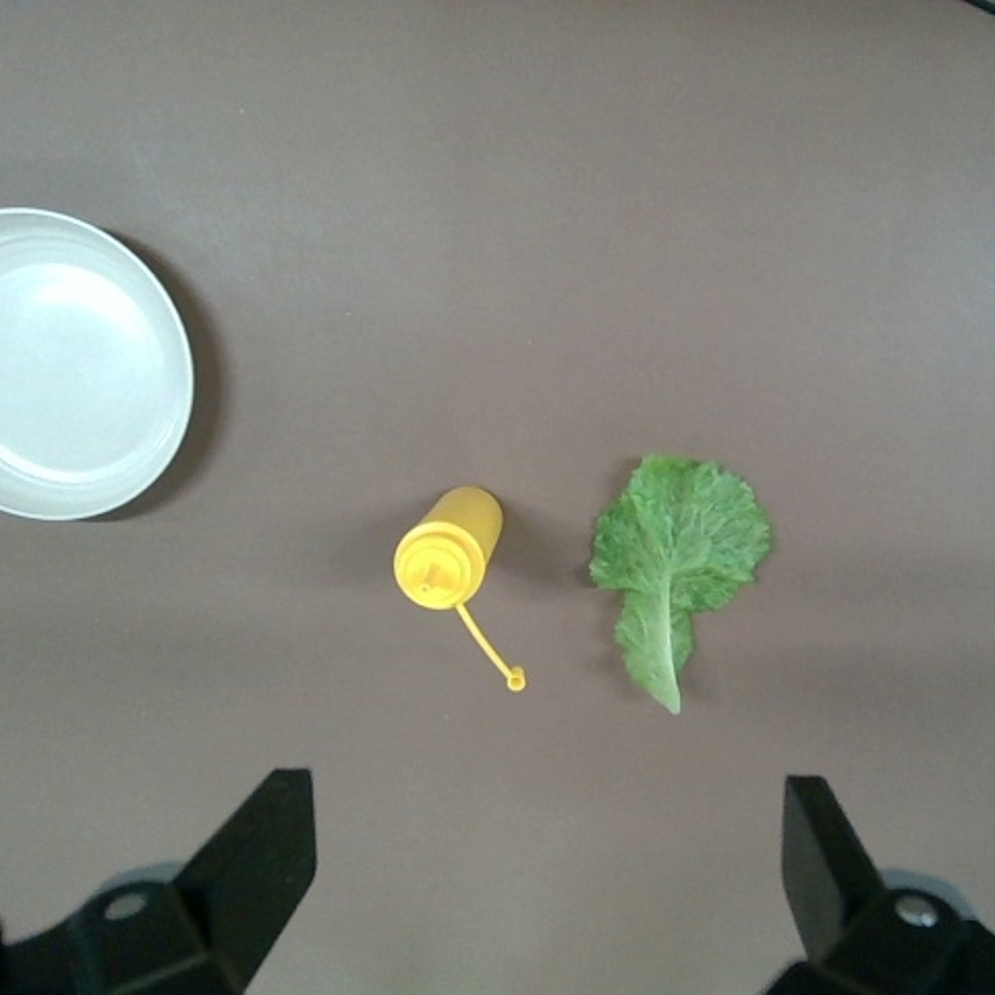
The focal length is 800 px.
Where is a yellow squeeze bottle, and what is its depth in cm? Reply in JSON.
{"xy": [444, 554], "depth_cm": 41.1}
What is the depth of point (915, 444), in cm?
55.6
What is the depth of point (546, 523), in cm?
56.2
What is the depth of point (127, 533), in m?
0.557
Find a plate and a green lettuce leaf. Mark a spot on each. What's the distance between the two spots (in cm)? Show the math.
Plate: pixel (67, 361), depth ≈ 53.1 cm
Green lettuce leaf: pixel (683, 539), depth ≈ 54.5 cm
Difference across the image ≈ 42.9 cm
Depth difference = 54.5 - 53.1 = 1.4 cm
Distance = sqrt(difference across the image^2 + depth difference^2) = sqrt(42.9^2 + 1.4^2) = 42.9 cm
